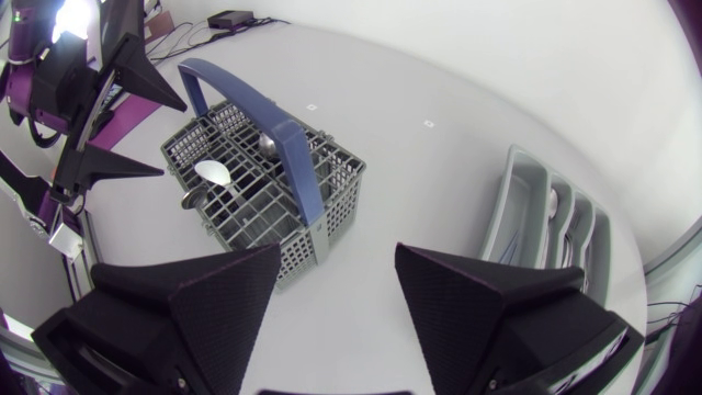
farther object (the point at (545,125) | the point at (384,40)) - the point at (384,40)
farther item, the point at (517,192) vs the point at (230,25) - the point at (230,25)
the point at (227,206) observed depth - 8.2 inches
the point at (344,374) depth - 8.7 inches
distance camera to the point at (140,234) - 12.2 inches
